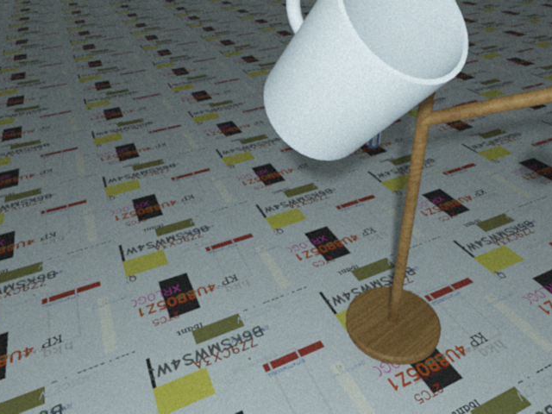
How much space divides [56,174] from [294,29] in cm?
80.7

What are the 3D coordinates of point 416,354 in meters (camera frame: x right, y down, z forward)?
(0.169, 0.177, 0.525)

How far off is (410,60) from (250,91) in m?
1.043

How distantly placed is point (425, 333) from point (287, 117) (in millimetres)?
385

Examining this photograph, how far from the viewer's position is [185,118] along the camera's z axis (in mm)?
1157

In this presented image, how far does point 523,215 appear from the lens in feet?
2.470

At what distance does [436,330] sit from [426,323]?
0.016 metres

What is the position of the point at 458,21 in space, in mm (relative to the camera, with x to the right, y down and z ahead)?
(106, -107, 251)

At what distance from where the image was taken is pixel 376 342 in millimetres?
542

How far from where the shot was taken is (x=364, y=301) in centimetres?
59.7

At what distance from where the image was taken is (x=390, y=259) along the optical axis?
0.682 metres

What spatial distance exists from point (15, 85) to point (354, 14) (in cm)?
146.9

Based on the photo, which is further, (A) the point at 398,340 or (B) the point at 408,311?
(B) the point at 408,311

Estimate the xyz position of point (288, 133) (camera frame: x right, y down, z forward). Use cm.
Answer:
(0.9, -5.0, 29.8)

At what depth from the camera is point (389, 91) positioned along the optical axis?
0.230 metres

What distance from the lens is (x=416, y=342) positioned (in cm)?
53.8

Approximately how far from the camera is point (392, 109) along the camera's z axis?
247mm

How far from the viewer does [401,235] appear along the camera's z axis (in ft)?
1.588

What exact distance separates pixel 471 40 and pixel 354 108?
161.2 cm

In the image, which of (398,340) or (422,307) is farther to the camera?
(422,307)
